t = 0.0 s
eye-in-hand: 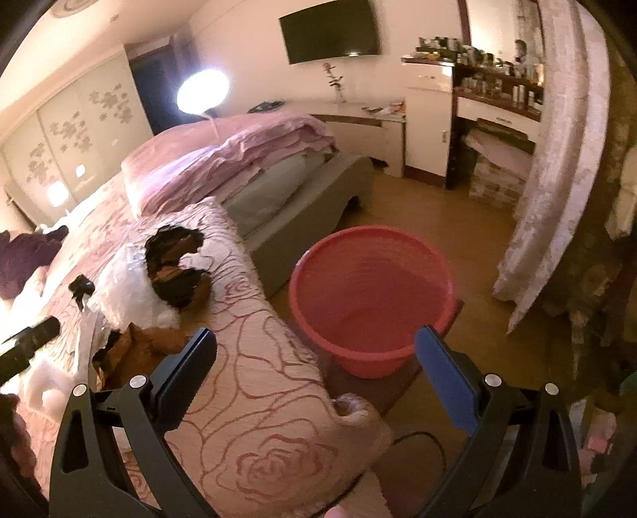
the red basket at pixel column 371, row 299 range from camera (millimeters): 393
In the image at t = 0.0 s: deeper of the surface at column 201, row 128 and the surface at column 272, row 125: surface at column 201, row 128
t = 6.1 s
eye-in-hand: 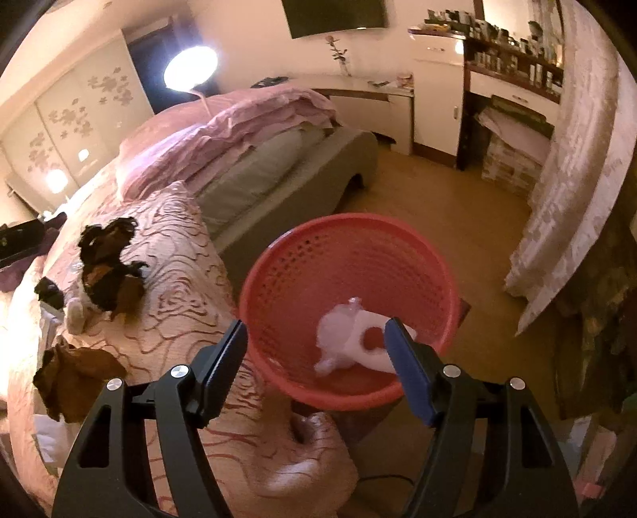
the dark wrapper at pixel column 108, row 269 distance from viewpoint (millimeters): 166
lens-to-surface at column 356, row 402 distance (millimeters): 156
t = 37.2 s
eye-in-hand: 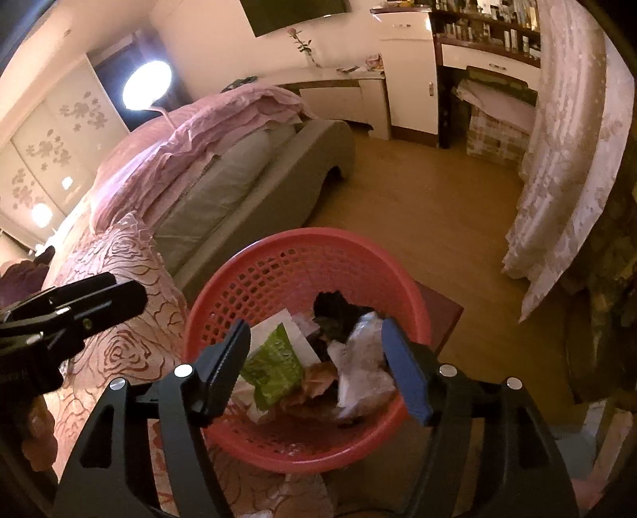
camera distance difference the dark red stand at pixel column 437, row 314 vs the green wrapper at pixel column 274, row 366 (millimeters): 141
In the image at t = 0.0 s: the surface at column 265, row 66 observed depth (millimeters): 1963
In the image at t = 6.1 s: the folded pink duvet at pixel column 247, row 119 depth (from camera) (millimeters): 698
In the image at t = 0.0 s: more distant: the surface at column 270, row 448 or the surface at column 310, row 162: surface at column 310, row 162
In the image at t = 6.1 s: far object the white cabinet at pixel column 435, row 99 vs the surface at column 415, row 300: white cabinet at pixel column 435, row 99
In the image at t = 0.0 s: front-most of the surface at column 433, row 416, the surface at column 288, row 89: surface at column 433, row 416
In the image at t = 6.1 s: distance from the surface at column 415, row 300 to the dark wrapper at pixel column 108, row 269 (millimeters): 320
